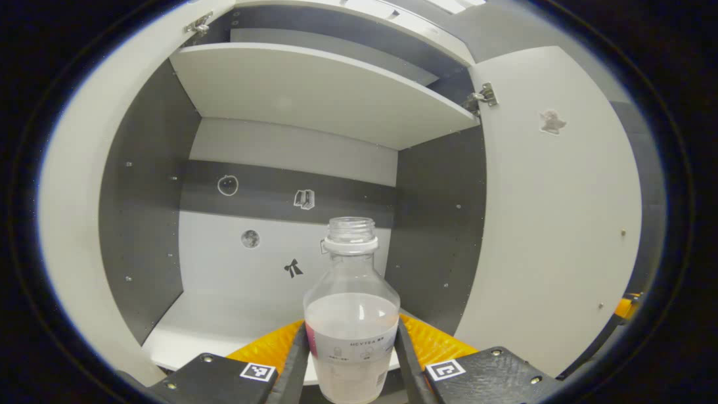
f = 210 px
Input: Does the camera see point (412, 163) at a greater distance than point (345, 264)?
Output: Yes
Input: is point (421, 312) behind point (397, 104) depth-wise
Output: Yes
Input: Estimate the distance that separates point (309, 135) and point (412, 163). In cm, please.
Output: 25.9
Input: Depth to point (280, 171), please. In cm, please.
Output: 42.7
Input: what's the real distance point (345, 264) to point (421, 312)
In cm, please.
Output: 38.2
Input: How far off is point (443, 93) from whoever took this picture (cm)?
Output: 39.9
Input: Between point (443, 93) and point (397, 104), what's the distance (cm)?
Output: 18.1
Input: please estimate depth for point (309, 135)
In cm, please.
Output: 45.9
